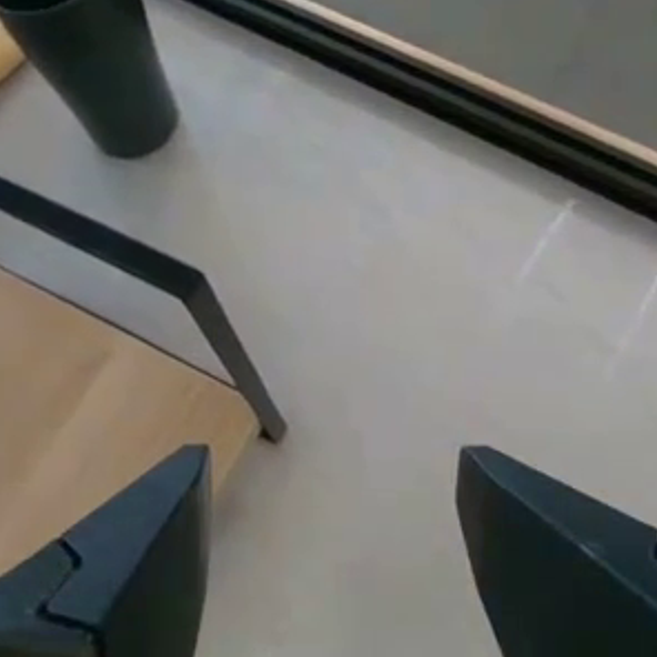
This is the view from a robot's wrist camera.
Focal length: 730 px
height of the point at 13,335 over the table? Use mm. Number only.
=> 50
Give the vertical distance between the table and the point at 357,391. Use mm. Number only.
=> 0
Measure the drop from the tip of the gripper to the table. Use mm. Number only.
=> 263
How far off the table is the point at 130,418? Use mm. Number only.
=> 54
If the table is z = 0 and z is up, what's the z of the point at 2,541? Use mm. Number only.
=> 52
